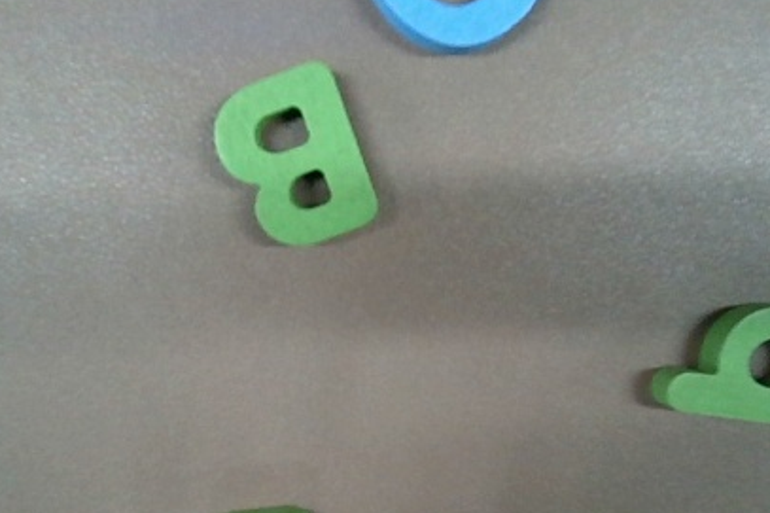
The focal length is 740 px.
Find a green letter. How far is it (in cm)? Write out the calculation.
Pixel: (305, 91)
Endpoints: (263, 80), (321, 240)
Span in pixels = sqrt((321 - 263)^2 + (240 - 80)^2) = 170 px
Actual span ≈ 3.1 cm
Depth = focal length * actual span / span in pixels = 740 * 3.1 / 170 = 13.5 cm
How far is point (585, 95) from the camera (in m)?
0.142
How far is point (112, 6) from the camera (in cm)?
13.7
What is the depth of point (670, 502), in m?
0.160
